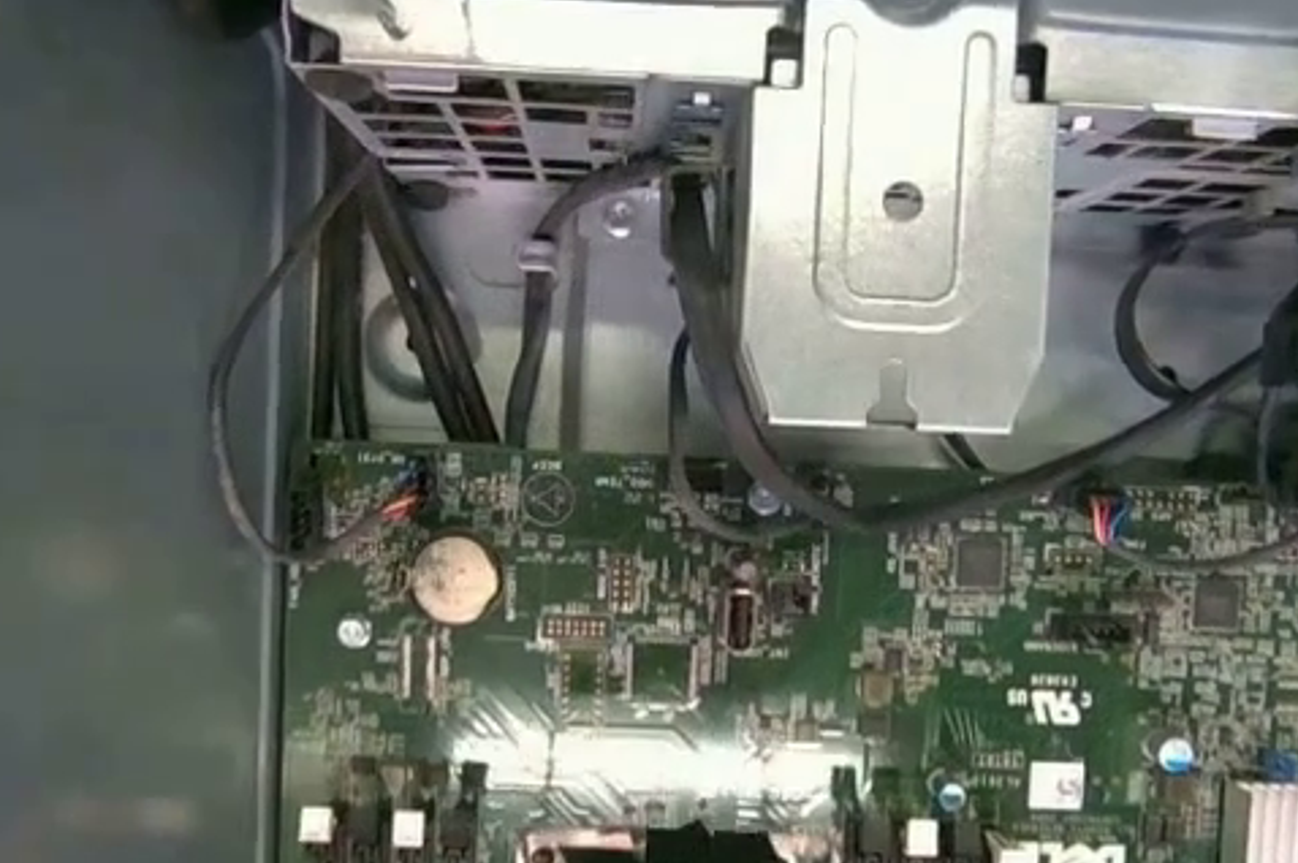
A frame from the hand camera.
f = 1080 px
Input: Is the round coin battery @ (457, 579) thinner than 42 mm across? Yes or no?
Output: Yes
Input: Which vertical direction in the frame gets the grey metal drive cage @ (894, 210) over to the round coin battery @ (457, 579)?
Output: Down
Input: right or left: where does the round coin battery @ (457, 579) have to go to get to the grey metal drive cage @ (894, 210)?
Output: Right
